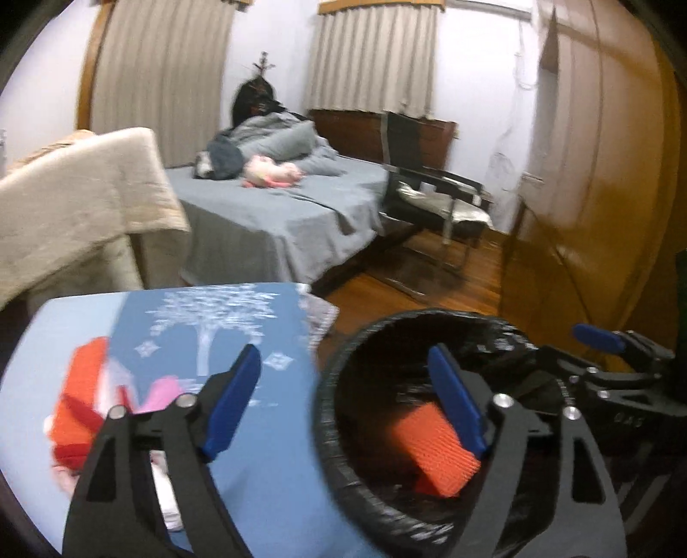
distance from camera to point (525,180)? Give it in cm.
168.8 cm
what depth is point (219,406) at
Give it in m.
0.073 m
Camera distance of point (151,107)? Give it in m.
1.527 m
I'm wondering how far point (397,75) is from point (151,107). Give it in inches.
95.0 in
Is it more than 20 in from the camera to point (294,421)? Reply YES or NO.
NO
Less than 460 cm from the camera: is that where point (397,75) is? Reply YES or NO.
YES
